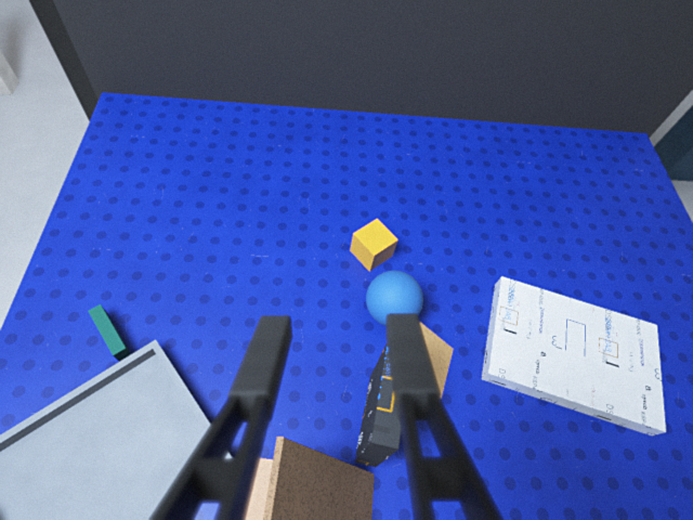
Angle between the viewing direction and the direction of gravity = 32°
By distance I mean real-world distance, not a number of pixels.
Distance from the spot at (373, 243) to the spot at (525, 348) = 217 mm
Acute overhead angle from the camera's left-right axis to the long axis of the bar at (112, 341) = 51°
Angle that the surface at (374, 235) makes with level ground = 0°
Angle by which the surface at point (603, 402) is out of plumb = 90°
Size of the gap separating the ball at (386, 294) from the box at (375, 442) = 54 mm
